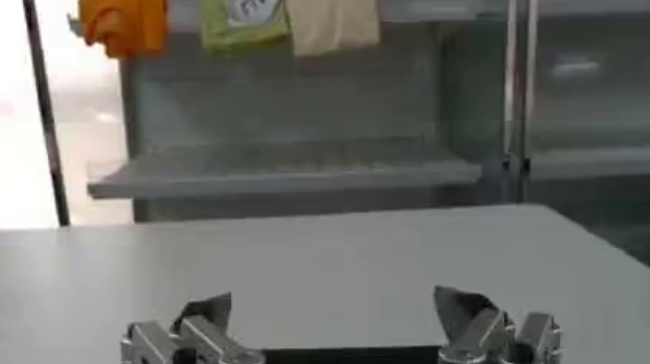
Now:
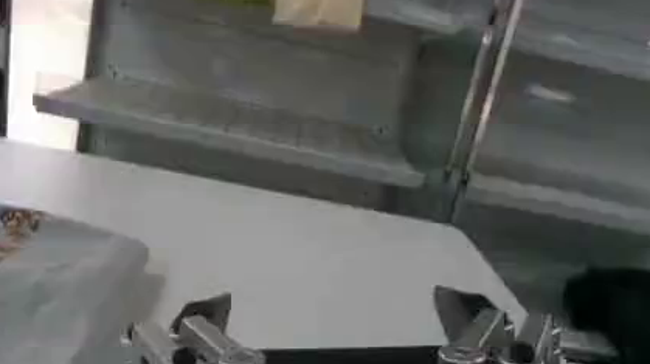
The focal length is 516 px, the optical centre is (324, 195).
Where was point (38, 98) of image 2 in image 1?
[91, 186]
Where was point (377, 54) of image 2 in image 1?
[401, 62]
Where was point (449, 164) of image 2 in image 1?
[505, 151]
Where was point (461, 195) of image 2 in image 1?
[526, 179]
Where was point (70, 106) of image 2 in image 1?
[121, 186]
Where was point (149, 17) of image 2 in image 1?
[176, 85]
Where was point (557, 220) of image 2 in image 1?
[630, 180]
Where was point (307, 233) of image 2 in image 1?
[390, 247]
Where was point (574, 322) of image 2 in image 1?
out of view
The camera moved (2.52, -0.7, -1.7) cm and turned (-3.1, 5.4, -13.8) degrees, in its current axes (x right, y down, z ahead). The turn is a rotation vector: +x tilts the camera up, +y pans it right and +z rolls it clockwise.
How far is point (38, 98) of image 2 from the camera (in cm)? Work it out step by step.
Match in image 1: (91, 186)
Lens distortion: small
Corrected for the turn = (91, 186) rotated by (3.1, -5.4, 13.8) degrees = (42, 93)
Disparity in y = 93 - 98 = -5 px, too small to triangulate
Depth ~ 113.8 cm
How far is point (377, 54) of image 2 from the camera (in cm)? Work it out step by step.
Match in image 1: (401, 62)
Lens distortion: small
Corrected for the turn = (401, 62) rotated by (3.1, -5.4, 13.8) degrees = (386, 50)
Disparity in x = 386 - 377 = 9 px, too small to triangulate
Depth ~ 149.9 cm
